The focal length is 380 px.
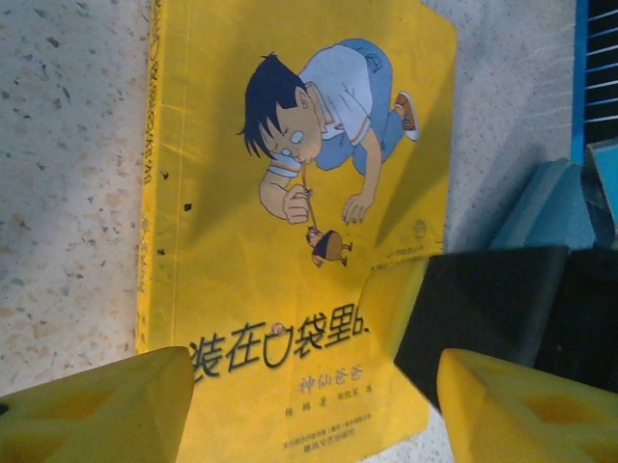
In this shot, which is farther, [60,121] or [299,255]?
[299,255]

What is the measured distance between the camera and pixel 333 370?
0.15m

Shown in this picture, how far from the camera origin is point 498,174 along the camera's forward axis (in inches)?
10.71

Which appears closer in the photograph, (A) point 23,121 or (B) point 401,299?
(A) point 23,121

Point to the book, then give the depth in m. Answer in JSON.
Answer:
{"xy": [291, 232], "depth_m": 0.140}

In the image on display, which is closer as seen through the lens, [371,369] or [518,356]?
[518,356]

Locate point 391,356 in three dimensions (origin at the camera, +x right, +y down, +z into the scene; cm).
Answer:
(2.7, 4.1, 12.3)

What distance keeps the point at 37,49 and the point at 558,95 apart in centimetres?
39.6

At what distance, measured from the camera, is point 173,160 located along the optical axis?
0.11 meters

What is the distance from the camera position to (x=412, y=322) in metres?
0.12

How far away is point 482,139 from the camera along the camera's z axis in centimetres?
25.5

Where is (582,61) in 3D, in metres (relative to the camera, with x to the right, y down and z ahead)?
(0.296, -0.184, 0.402)

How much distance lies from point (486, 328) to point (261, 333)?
0.239 feet

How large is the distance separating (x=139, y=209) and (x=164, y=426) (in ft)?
0.22

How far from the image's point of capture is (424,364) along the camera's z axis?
0.365ft

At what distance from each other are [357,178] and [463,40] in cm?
14.4

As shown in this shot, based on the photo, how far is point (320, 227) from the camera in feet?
0.48

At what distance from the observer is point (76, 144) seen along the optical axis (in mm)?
106
